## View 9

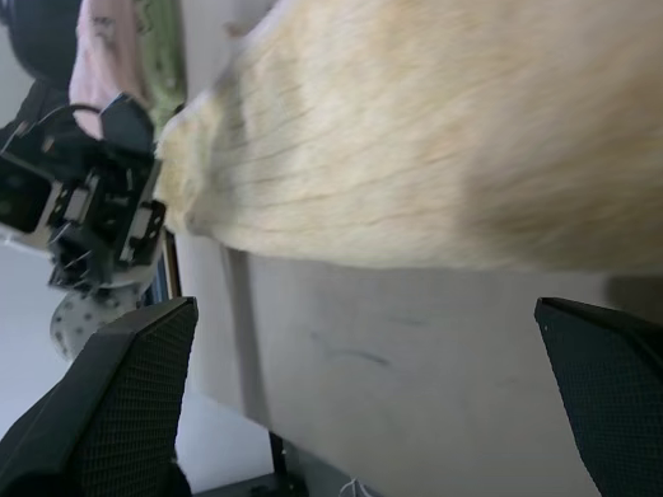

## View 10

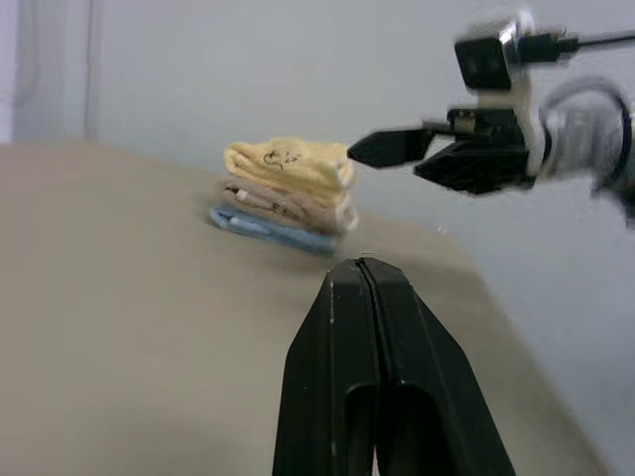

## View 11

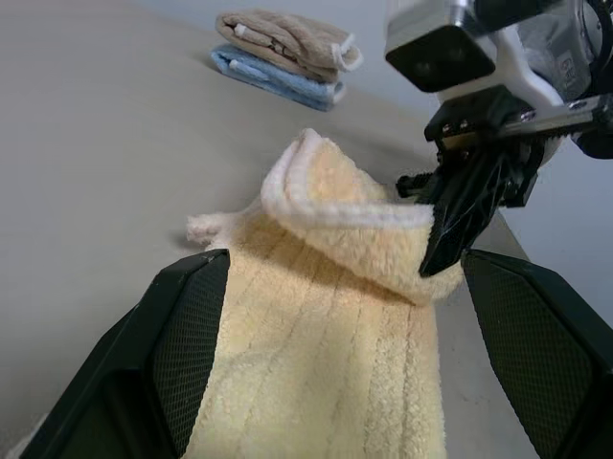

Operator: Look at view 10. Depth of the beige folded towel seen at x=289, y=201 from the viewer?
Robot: 50 cm
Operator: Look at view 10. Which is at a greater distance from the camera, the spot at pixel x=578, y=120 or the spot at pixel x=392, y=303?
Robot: the spot at pixel x=578, y=120
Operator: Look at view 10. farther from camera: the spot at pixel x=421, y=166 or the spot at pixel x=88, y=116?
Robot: the spot at pixel x=88, y=116
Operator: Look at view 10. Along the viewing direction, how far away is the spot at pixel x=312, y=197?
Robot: 50 cm
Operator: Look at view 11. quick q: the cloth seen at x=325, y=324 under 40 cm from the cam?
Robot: yes
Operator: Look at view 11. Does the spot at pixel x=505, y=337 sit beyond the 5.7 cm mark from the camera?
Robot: yes
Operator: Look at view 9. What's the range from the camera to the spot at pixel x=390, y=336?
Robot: 20 cm
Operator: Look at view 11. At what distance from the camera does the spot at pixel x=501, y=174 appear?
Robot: 19 cm
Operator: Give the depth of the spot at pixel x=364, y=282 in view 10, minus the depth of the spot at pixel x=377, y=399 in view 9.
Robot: -13 cm
